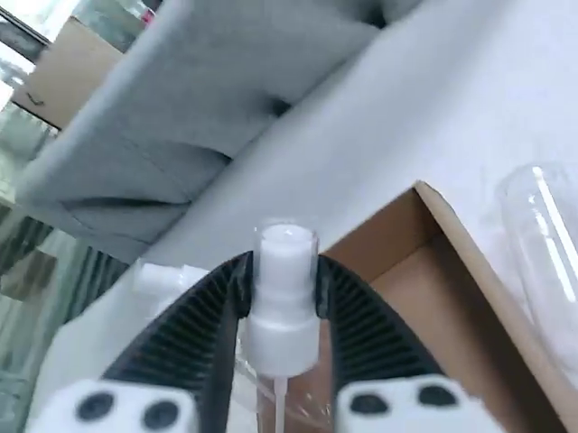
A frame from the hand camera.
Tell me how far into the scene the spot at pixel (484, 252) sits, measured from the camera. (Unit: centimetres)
Around 25.2 centimetres
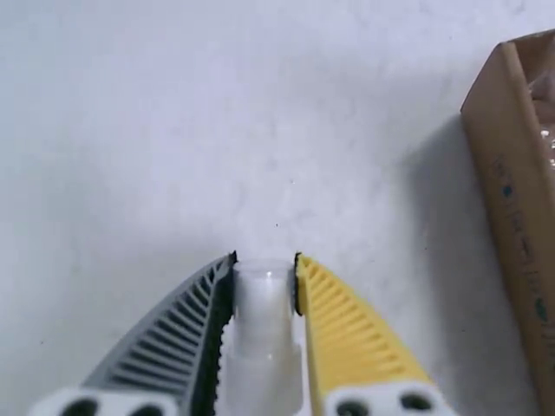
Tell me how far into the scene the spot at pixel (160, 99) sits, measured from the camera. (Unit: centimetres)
Around 22.5 centimetres
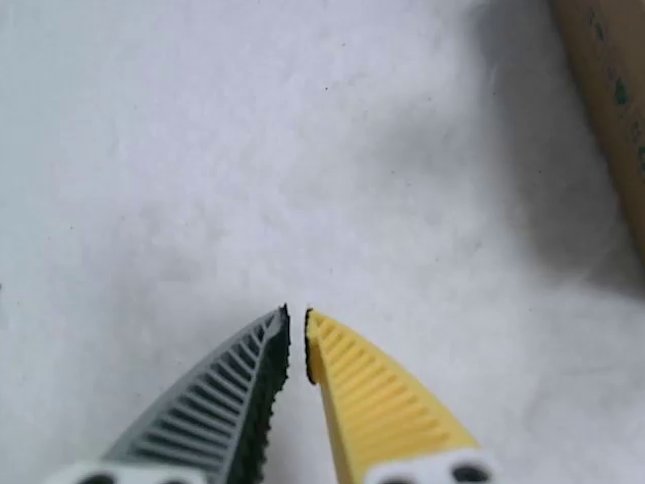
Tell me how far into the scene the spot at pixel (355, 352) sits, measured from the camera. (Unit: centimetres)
Around 11.3 centimetres
